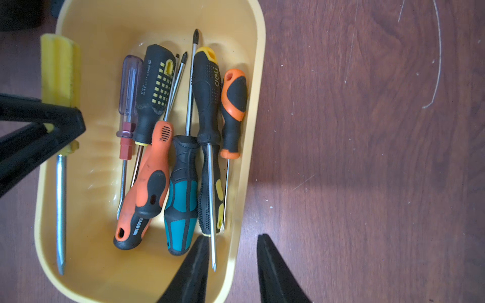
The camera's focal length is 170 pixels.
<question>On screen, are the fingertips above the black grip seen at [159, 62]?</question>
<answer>No.</answer>
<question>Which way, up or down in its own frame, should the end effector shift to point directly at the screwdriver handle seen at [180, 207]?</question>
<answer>In the end effector's frame, the vertical direction toward the screwdriver handle seen at [180, 207] is down.</answer>
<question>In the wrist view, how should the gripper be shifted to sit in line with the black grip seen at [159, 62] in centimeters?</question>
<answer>7.3 centimeters to the left and 8.4 centimeters up to line up with the black grip seen at [159, 62].</answer>
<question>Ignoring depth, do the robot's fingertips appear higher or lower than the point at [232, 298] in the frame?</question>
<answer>In the frame, the robot's fingertips appear higher than the point at [232, 298].</answer>
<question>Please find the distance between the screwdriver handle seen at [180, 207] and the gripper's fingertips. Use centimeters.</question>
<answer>I'd put it at 7.7 centimeters.</answer>
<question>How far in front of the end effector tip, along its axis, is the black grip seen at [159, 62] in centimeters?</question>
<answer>It's 11.5 centimeters.</answer>
